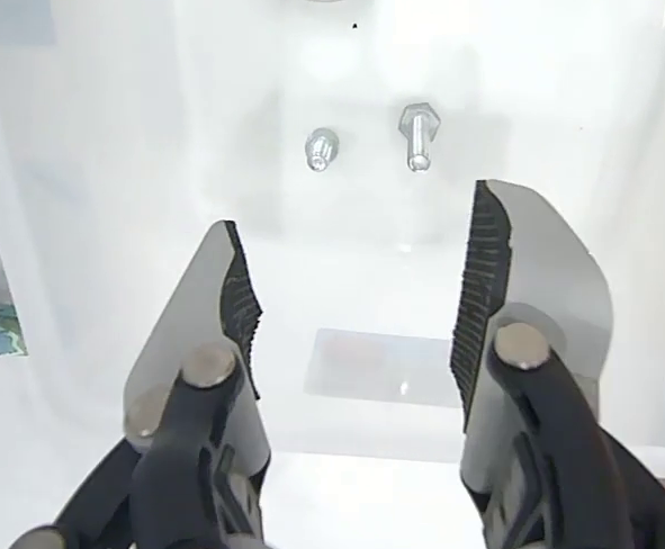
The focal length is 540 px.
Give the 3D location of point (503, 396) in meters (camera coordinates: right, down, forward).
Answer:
(0.025, 0.019, 0.082)

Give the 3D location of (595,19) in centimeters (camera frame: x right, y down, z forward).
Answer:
(8.7, -8.6, 16.9)

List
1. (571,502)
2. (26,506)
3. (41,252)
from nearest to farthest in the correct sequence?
(571,502)
(41,252)
(26,506)

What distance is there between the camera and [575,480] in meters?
0.069

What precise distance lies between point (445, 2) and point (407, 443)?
0.469 feet

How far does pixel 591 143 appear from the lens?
193mm

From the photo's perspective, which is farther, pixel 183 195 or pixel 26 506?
pixel 26 506

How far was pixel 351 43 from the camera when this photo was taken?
0.609 ft

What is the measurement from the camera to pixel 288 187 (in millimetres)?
220

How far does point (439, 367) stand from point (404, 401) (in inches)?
0.75

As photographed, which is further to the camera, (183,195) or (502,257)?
(183,195)

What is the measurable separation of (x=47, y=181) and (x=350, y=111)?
104mm

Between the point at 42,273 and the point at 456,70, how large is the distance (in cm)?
14.1

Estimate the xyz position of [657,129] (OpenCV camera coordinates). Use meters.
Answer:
(0.120, -0.053, 0.186)

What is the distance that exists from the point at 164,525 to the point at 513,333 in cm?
5.6

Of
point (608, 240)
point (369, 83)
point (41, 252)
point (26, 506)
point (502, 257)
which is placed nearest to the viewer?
point (502, 257)

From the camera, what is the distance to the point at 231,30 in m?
0.189

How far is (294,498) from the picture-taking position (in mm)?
333

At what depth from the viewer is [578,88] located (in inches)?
7.19

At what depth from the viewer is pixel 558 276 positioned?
9.4 centimetres

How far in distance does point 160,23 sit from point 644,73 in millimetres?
172

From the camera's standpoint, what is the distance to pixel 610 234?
8.36 inches

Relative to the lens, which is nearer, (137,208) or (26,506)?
(137,208)
